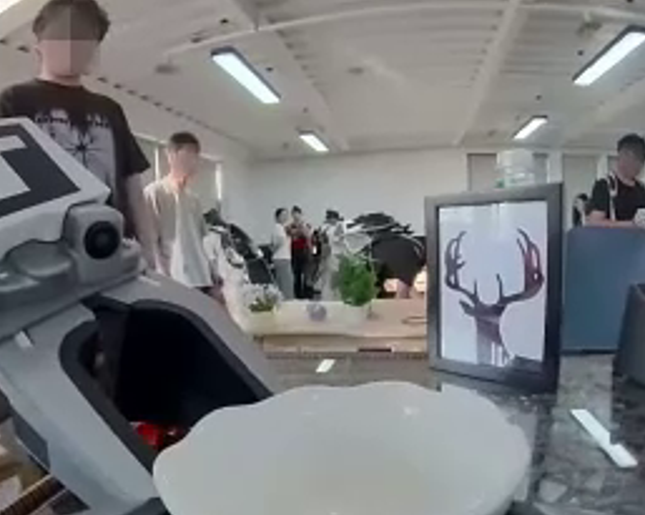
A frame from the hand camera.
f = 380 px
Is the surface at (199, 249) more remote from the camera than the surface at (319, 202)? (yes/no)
no
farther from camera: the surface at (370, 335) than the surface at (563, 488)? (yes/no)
yes
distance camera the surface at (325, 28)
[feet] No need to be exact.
10
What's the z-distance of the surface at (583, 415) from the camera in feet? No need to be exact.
1
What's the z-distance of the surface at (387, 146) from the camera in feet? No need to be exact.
17
